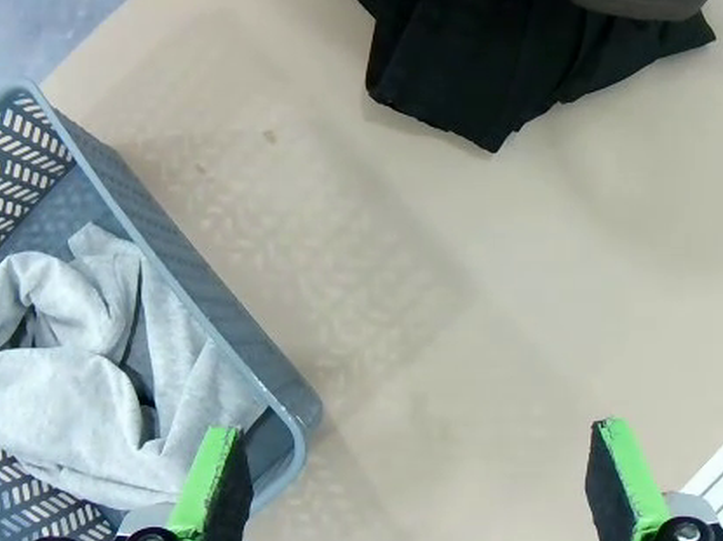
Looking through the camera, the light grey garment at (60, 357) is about 38.7 cm away.
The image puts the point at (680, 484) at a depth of 41.6 cm.
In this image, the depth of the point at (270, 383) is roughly 36.3 cm.
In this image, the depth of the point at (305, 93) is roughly 46.3 cm.
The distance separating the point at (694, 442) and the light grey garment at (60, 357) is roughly 45.5 cm.
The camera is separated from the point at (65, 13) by 146.2 cm.
